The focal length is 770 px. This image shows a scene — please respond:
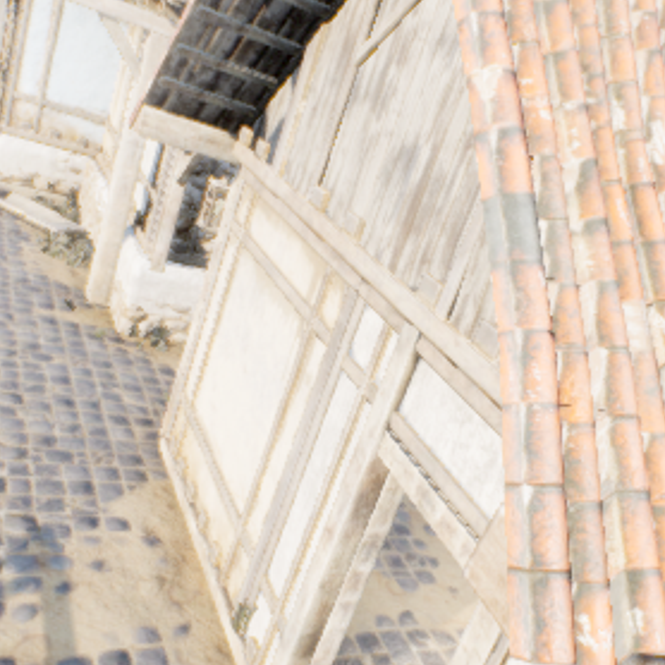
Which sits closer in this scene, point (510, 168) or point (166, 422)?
point (510, 168)

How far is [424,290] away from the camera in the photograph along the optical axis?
3916 millimetres

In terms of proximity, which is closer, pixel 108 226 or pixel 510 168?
pixel 510 168

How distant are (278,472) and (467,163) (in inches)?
106

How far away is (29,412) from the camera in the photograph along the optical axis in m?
7.76

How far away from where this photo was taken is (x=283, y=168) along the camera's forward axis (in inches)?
234

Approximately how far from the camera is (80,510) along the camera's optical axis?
6.58 meters

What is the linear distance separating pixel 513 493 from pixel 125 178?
29.8 ft

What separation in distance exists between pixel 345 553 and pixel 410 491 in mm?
847

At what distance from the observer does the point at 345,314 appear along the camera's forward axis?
4872mm

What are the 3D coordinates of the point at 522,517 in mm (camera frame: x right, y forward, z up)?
(502, 1932, -489)

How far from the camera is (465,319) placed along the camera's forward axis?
3633mm

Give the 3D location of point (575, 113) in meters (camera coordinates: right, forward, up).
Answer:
(0.84, 2.59, 0.74)

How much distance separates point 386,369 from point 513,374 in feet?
7.16

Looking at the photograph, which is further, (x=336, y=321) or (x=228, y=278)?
(x=228, y=278)

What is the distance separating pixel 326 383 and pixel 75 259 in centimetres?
785

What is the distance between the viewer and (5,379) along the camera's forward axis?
8.21m

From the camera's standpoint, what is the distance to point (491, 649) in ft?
10.4

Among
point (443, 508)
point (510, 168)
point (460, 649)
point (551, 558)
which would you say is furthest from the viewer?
point (443, 508)

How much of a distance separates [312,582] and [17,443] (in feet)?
12.3

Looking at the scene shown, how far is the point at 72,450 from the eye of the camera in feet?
24.2

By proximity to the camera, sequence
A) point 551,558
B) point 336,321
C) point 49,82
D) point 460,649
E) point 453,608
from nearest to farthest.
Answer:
point 551,558 → point 460,649 → point 336,321 → point 453,608 → point 49,82

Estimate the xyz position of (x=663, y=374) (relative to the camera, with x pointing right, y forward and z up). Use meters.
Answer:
(1.10, 2.44, -0.14)
